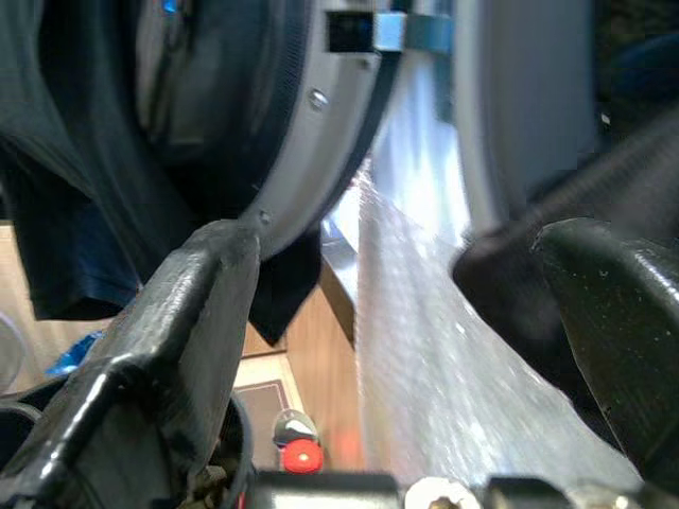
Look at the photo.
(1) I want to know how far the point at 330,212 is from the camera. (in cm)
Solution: I'd estimate 25.6cm.
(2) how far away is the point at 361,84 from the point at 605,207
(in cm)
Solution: Estimated: 12.8cm.
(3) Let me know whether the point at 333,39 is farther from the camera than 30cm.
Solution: No
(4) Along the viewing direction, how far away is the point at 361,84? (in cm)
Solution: It's about 20.3cm away.
